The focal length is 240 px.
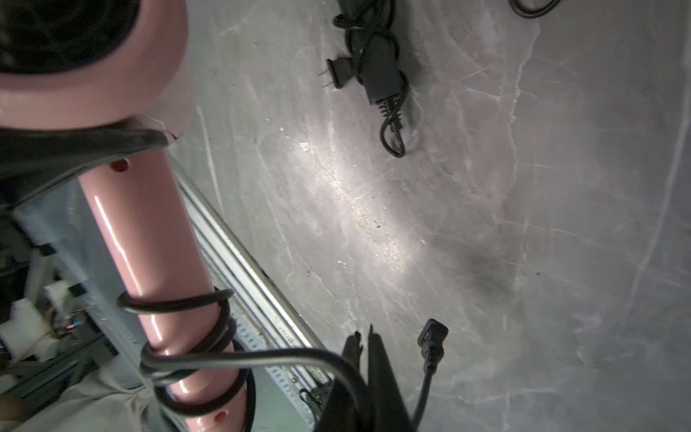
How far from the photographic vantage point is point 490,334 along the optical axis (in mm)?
280

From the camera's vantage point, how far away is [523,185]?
0.755 feet

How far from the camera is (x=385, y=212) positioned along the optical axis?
0.931ft

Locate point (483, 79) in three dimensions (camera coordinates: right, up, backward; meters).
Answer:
(0.114, 0.110, -0.218)

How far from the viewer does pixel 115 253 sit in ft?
0.415

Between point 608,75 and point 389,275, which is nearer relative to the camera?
point 608,75

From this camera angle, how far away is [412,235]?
280 mm

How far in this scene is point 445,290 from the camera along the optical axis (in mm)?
284

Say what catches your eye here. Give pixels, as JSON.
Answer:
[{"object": "cord", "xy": [262, 356]}, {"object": "plug", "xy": [434, 333]}, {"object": "handle", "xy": [149, 239]}]

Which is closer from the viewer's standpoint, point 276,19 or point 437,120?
point 437,120

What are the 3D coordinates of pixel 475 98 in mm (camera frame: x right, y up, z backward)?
(110, 96, -224)

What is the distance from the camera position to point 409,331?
316mm

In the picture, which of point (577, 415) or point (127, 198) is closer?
point (127, 198)

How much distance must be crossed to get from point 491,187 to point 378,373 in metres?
0.221

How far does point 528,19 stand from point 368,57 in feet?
0.433

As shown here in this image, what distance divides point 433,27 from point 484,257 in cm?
21.7

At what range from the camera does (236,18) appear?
283mm

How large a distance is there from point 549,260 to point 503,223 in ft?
0.178
